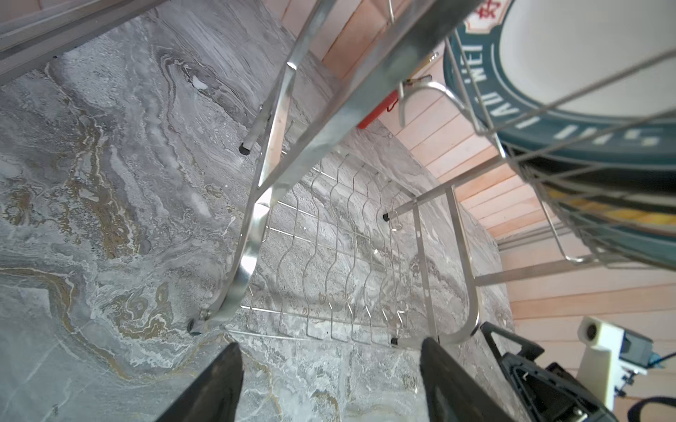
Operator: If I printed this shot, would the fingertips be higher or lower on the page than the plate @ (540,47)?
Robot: Lower
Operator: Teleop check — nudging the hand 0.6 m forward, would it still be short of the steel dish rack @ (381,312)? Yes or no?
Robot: No
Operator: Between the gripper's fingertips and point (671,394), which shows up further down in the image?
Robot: Point (671,394)
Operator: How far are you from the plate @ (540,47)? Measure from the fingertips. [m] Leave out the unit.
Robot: 0.192
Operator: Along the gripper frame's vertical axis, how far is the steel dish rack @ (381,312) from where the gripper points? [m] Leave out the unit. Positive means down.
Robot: 0.234
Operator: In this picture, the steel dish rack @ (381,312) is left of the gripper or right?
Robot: right
